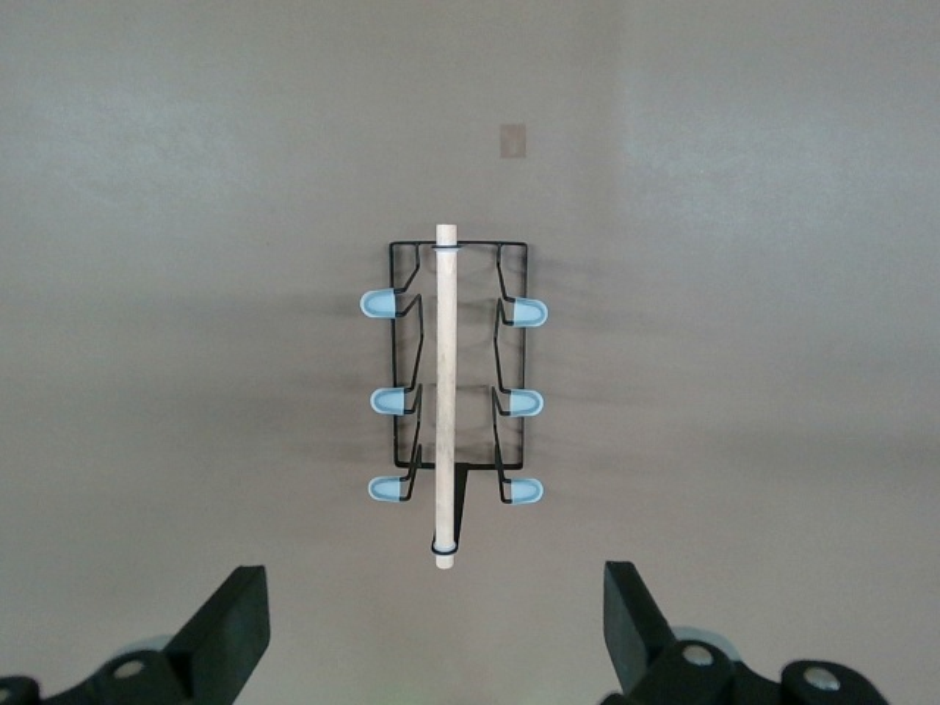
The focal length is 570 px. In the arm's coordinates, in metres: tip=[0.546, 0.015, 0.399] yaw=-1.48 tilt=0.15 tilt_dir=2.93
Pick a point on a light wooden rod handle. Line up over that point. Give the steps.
Light wooden rod handle: at (444, 398)
Spot straight below the gripper: (482, 327)
Offset right in the picture ≈ -0.022 m
Offset up in the picture ≈ -0.019 m
Picture right, in the arm's axes = (cos(yaw), sin(yaw)) = (cos(-1.48), sin(-1.48)) = (0.091, -0.996)
Picture up, in the arm's axes = (-sin(yaw), cos(yaw)) = (0.996, 0.091)
Move = offset right * picture right + offset up * picture up = -0.022 * (0.091, -0.996) + (-0.019) * (0.996, 0.091) = (-0.021, 0.020) m
New position = tip + move = (0.546, 0.015) + (-0.021, 0.020) = (0.525, 0.035) m
Distance to move = sqrt((-0.021)^2 + 0.020^2) = 0.029 m
Already lined up (within 0.02 m)? 0.029 >= 0.02, so no
